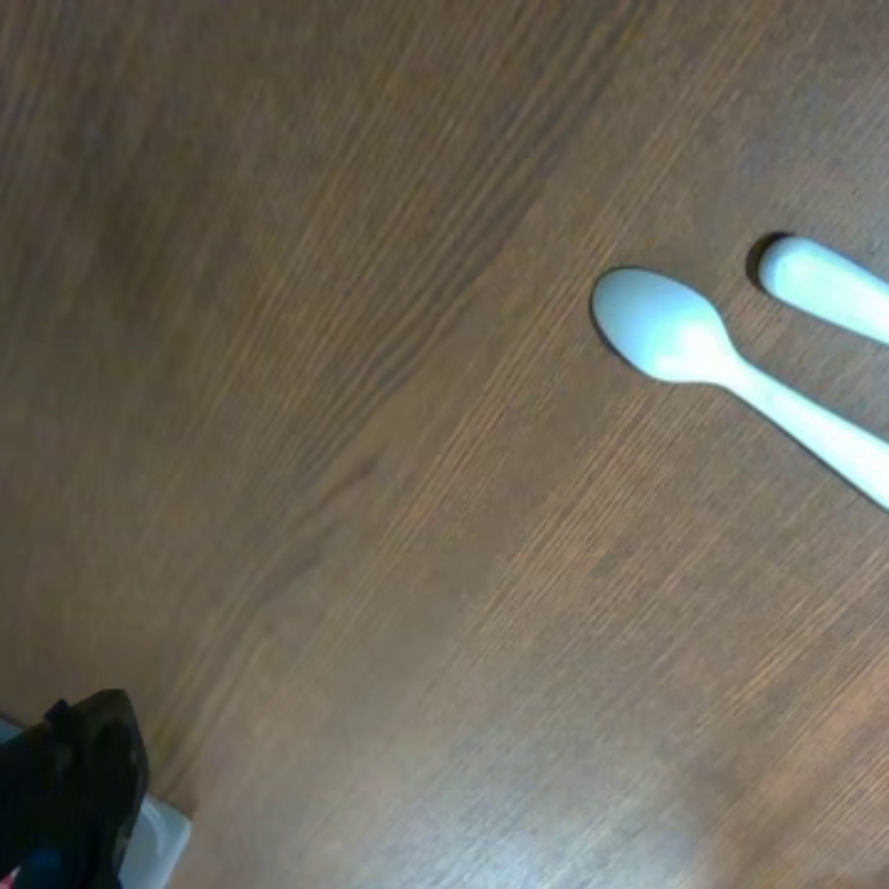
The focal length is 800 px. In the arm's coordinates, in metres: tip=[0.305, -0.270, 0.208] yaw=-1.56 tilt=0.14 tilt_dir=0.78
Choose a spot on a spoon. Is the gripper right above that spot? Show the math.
Spoon: pixel (660, 322)
Spot straight below the gripper: (589, 349)
Offset right in the picture ≈ 0.024 m
Offset up in the picture ≈ 0.013 m
Picture right, in the arm's axes = (cos(yaw), sin(yaw)) = (cos(-1.56), sin(-1.56)) = (0.011, -1.000)
Picture up, in the arm's axes = (-sin(yaw), cos(yaw)) = (1.000, 0.011)
Move = offset right * picture right + offset up * picture up = 0.024 * (0.011, -1.000) + 0.013 * (1.000, 0.011) = (0.013, -0.024) m
New position = tip + move = (0.305, -0.270) + (0.013, -0.024) = (0.318, -0.294) m
Distance to move = sqrt(0.013^2 + (-0.024)^2) = 0.027 m
Lined up (within 0.02 m)? 0.027 >= 0.02, so no
